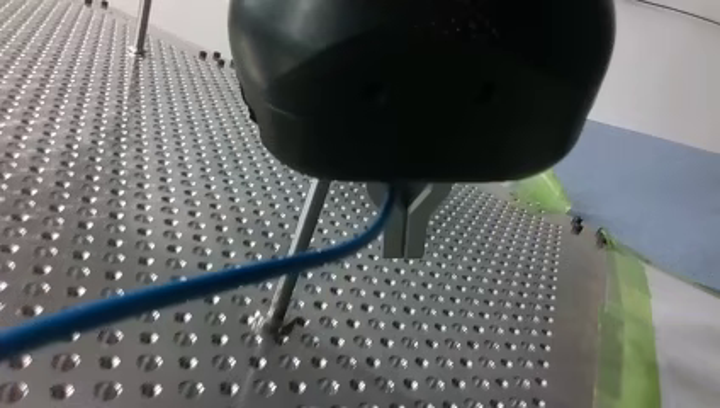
- does the spot at pixel (304, 327) sit closer to the lens than the spot at pixel (593, 373) does
Reply YES or NO.
- YES
- Next: the spot at pixel (343, 184) or the spot at pixel (376, 267), which is closer to the camera?
- The spot at pixel (376, 267)
- Let me check the distance from the spot at pixel (593, 373) to the spot at pixel (455, 204). Give it in cm.
- About 23.2cm
- what is distance of the spot at pixel (455, 204) to the camera
Give it in cm.
- About 51.1cm
- In the actual world, the spot at pixel (241, 356) is how far from the spot at pixel (376, 267) (cm)?
- About 13.4cm
